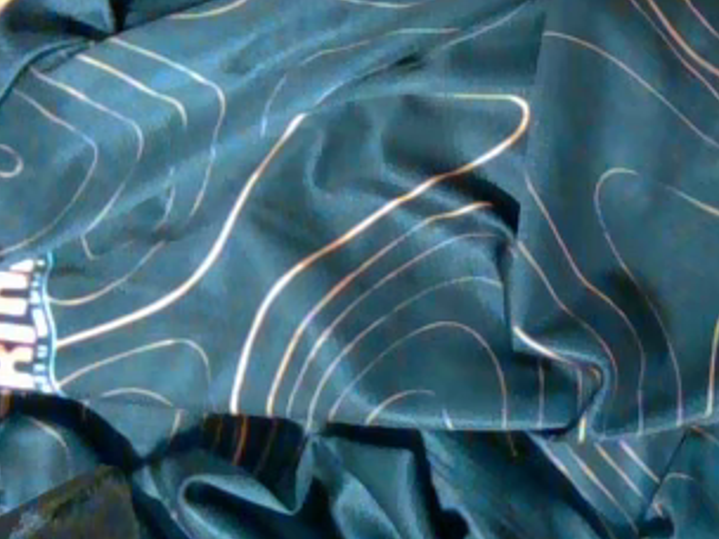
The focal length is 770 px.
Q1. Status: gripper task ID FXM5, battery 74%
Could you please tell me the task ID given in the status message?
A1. The task ID is FXM5.

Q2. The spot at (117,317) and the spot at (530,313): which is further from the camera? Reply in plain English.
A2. Of the spot at (117,317) and the spot at (530,313), the one farther from the camera is the spot at (117,317).

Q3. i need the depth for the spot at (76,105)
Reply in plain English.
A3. In this image, the depth of the spot at (76,105) is roughly 27.6 cm.

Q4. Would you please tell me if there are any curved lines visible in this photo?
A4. Yes, there are many thin curved lines visible.

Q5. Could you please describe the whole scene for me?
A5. Dark teal fabric fills nearly the whole view, printed with thin, pale, curving lines that resemble map contours. It is rumpled, with deeper folds and shadows along the bottom. A small striped patch in white and dark tones with a light blue edge shows at the left side.

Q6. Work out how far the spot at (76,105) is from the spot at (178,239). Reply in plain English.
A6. Measured point to point, the spot at (76,105) and the spot at (178,239) are 5.7 cm apart.

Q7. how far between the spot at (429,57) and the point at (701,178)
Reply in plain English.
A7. The direct distance between the spot at (429,57) and the point at (701,178) works out to 9.1 cm.

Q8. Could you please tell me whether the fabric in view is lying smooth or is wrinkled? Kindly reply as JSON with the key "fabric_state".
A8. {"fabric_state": "wrinkled"}

